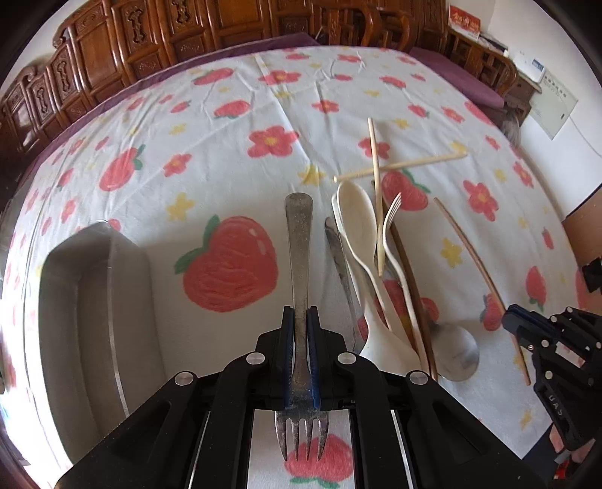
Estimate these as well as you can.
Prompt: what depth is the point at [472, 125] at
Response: 26.0 cm

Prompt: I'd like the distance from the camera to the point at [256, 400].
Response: 6.4 cm

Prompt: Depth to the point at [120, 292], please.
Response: 11.8 cm

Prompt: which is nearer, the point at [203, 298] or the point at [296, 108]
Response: The point at [203, 298]

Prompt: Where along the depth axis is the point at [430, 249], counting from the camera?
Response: 17.5 cm

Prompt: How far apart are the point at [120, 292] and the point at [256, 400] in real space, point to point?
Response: 12.0 cm

